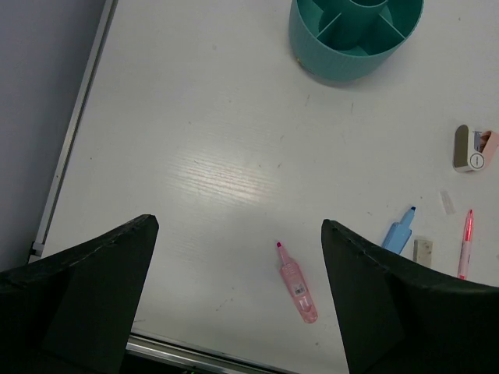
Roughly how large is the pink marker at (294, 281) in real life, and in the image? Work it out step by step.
True size ≈ 12.0 cm
Opposite edges: (277, 242), (312, 322)
Size in pixels = √((312 − 277)² + (322 − 242)²) = 87 px
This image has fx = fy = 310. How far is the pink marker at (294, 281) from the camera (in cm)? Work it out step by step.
Depth = focal length × true size ÷ size in pixels = 310 × 12.0 ÷ 87 = 42.8 cm
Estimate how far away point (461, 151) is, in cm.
41.7
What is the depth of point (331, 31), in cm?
36.9
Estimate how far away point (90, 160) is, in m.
0.43
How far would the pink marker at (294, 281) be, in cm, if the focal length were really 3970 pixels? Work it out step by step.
Depth = focal length × true size ÷ size in pixels = 3970 × 12.0 ÷ 87 = 547.6 cm
